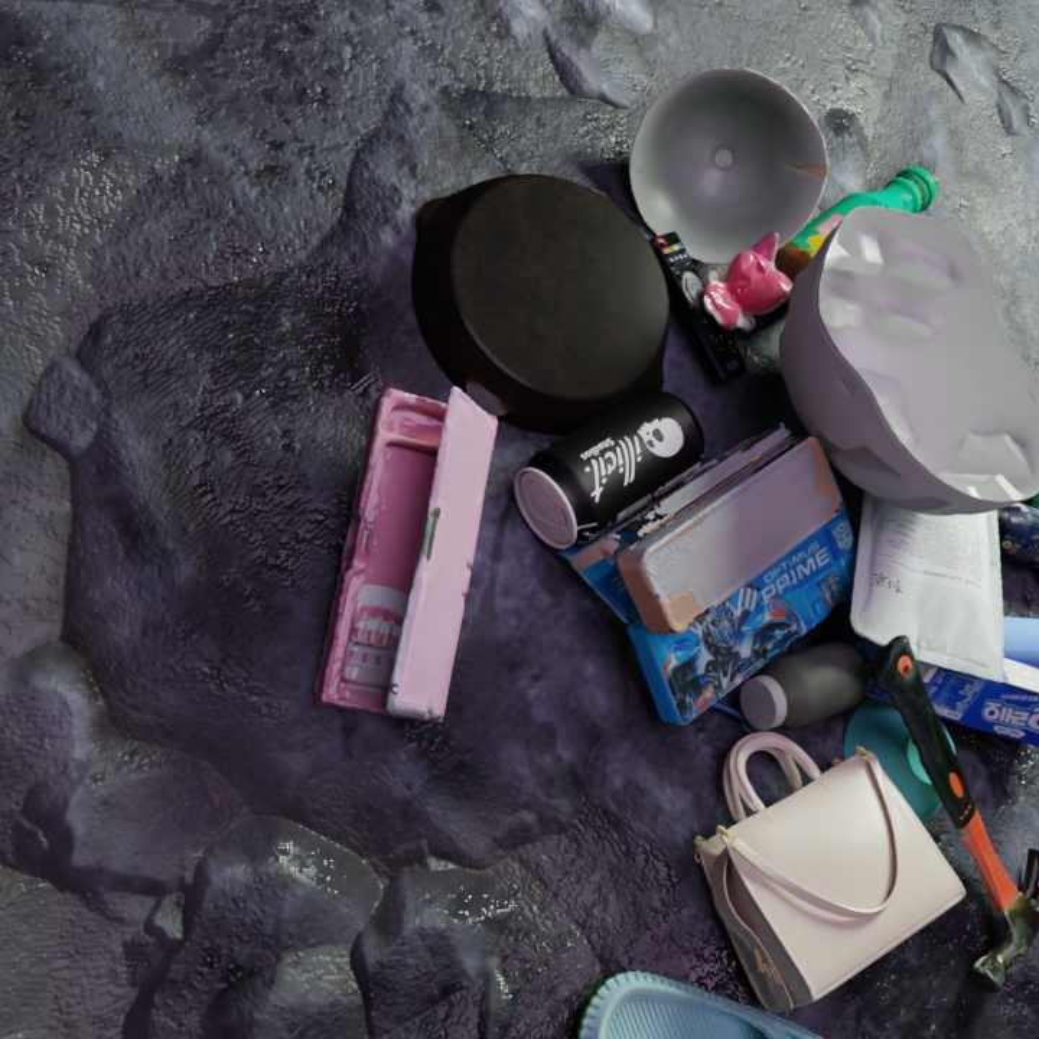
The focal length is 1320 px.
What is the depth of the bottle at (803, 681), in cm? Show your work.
Edge pixels: (741, 712), (866, 665)
Real span ≈ 11.2 cm
Span in the image = √((866 − 741)² + (712 − 665)²) = 134 px
Distance from the camera = focal length × real span / span in the image = 1320 × 11.2 / 134 = 110.3 cm
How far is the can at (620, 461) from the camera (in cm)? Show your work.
Edge pixels: (524, 520), (694, 414)
Real span ≈ 16.0 cm
Span in the image = √((694 − 524)² + (520 − 414)²) = 200 px
Distance from the camera = focal length × real span / span in the image = 1320 × 16.0 / 200 = 105.6 cm
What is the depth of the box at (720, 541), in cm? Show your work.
Edge pixels: (607, 603), (825, 455)
Real span ≈ 20.9 cm
Span in the image = √((825 − 607)² + (603 − 455)²) = 263 px
Distance from the camera = focal length × real span / span in the image = 1320 × 20.9 / 263 = 104.9 cm
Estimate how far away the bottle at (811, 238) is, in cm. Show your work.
Edge pixels: (774, 262), (934, 179)
Real span ≈ 17.3 cm
Span in the image = √((934 − 774)² + (262 − 179)²) = 180 px
Distance from the camera = focal length × real span / span in the image = 1320 × 17.3 / 180 = 126.9 cm
